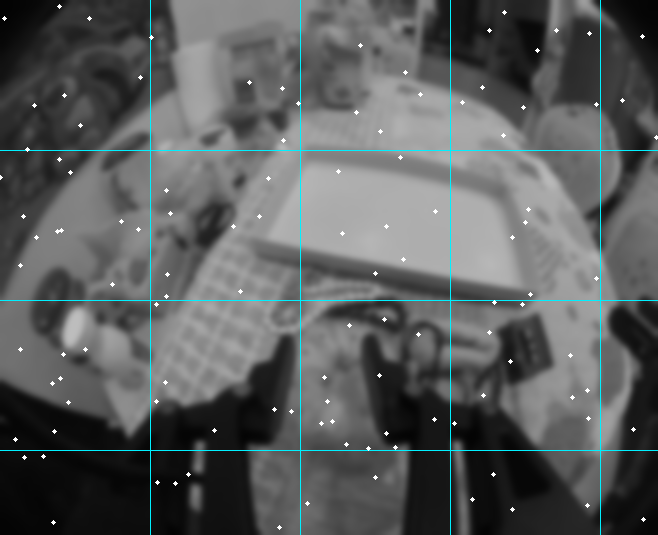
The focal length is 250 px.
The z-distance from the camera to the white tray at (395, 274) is 0.247 m.
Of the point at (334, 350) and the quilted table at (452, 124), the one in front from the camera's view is the point at (334, 350).
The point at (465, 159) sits 0.408 m from the camera.
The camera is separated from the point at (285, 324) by 0.234 m.
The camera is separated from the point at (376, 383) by 0.087 m.
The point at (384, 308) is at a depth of 0.247 m.
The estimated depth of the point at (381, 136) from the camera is 0.445 m.
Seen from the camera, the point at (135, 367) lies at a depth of 0.183 m.
